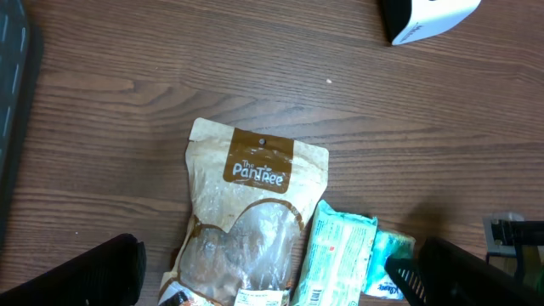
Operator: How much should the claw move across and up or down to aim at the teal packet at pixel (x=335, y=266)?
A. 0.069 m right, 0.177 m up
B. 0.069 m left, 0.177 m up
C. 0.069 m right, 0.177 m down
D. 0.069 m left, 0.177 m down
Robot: C
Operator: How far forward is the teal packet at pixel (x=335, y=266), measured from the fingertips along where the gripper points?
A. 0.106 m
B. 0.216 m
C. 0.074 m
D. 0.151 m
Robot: D
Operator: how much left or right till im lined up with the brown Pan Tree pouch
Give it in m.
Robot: 0.015 m left
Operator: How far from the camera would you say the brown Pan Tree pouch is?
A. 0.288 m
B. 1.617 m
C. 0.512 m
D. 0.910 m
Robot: A
